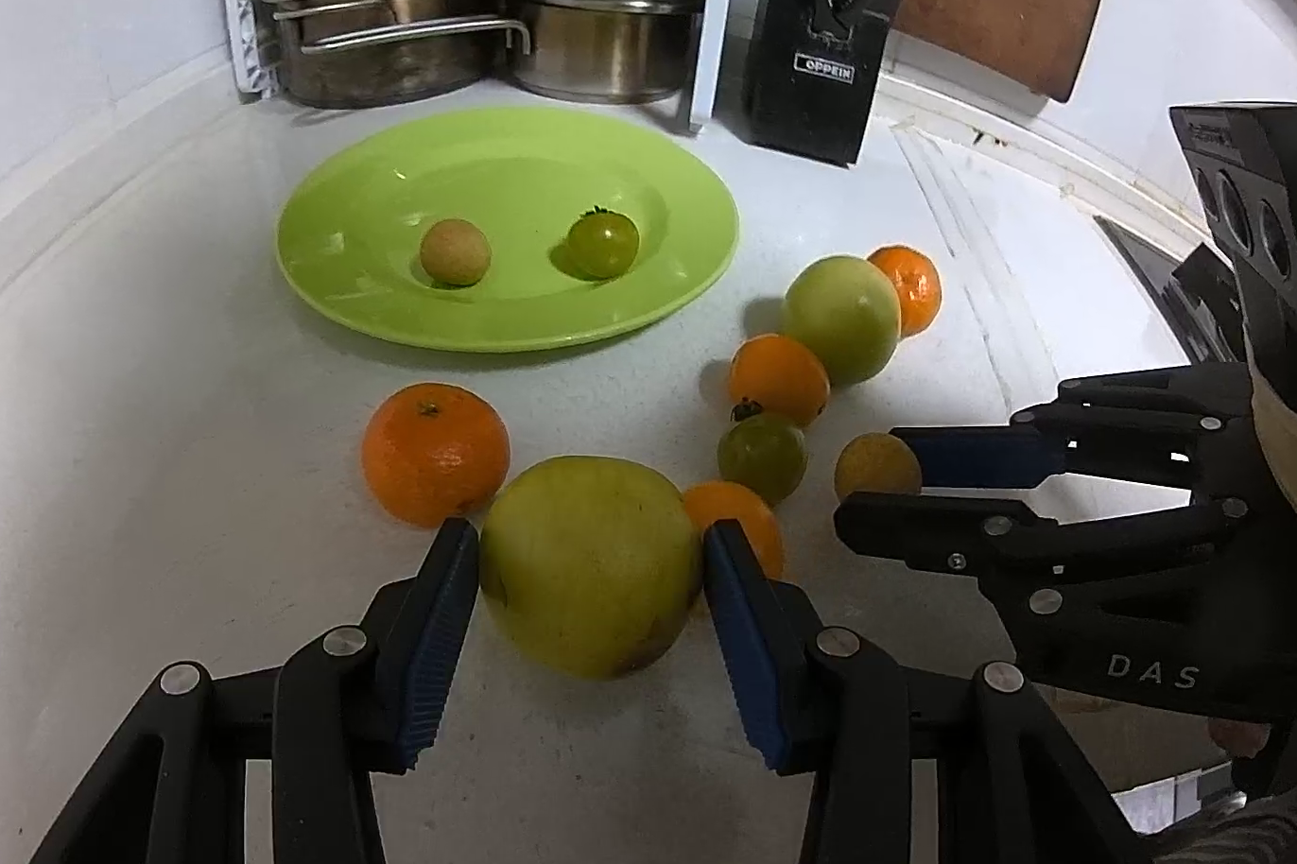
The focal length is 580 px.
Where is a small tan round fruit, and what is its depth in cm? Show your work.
Pixel: (454, 253)
Edges: (418, 253), (491, 253)
Span in pixels = 491 - 418 = 73 px
True span ~ 2.9 cm
Distance = focal length * true span / span in pixels = 580 * 2.9 / 73 = 23.0 cm
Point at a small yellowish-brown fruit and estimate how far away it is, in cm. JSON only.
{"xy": [875, 466], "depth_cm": 15.2}
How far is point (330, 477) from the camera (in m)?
0.174
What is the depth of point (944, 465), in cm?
15.0
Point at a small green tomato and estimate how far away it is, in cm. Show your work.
Pixel: (601, 246)
Edges: (571, 228), (634, 260)
Span in pixels = sqrt((634 - 571)**2 + (260 - 228)**2) = 71 px
True span ~ 2.9 cm
Distance = focal length * true span / span in pixels = 580 * 2.9 / 71 = 23.7 cm
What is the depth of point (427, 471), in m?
0.145
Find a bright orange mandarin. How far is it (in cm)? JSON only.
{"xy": [435, 454], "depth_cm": 14.6}
